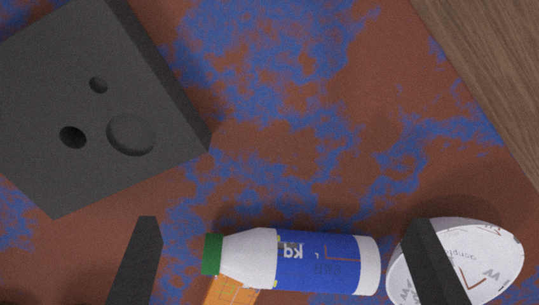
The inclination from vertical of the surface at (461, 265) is 41°.
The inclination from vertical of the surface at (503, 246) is 32°.
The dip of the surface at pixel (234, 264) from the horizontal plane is 32°.
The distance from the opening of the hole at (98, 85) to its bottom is 0.4 cm.
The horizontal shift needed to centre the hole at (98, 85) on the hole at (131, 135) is 3.3 cm.
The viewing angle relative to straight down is 31°.
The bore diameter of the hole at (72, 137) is 1.5 cm.
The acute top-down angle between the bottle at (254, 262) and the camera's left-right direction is 8°.
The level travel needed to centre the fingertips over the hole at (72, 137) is 11.8 cm.
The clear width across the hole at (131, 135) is 2.9 cm.
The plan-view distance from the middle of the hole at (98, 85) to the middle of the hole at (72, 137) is 3.9 cm.
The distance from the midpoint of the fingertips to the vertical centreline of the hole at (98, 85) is 9.7 cm.
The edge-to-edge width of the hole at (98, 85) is 1.0 cm.
